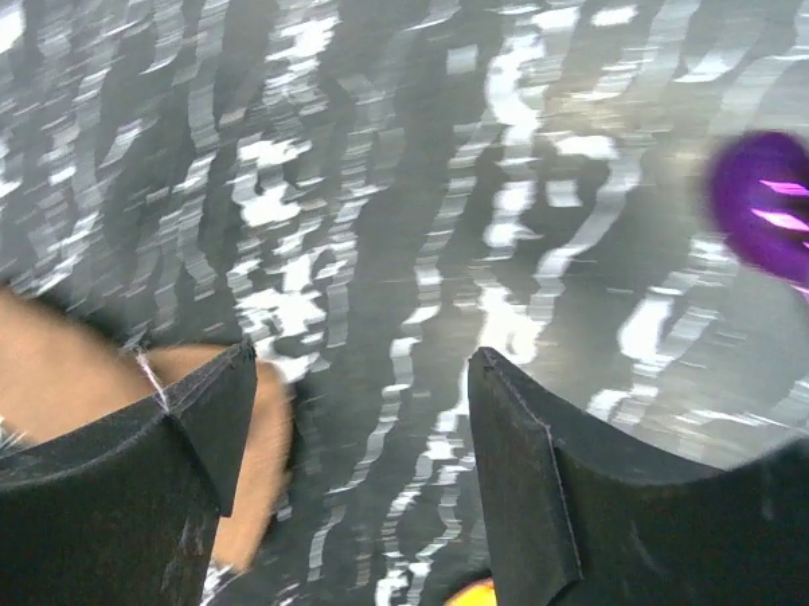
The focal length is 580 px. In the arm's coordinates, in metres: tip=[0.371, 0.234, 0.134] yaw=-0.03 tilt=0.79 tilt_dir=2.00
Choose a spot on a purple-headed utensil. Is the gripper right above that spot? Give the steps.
Purple-headed utensil: at (769, 196)
Where the gripper would land: (476, 284)
Error right in the picture: about 0.108 m
Error up in the picture: about 0.039 m
Picture right, in the arm's axes = (cos(yaw), sin(yaw)) = (cos(-0.03), sin(-0.03)) = (1.000, -0.030)
Picture up, in the arm's axes = (-sin(yaw), cos(yaw)) = (0.030, 1.000)
Move = error right * picture right + error up * picture up = 0.108 * (1.000, -0.030) + 0.039 * (0.030, 1.000) = (0.109, 0.036) m
Goal = tip + move = (0.371, 0.234) + (0.109, 0.036) = (0.480, 0.270) m
Distance to move = sqrt(0.109^2 + 0.036^2) = 0.115 m
Lined up (within 0.02 m)? 0.115 >= 0.02, so no
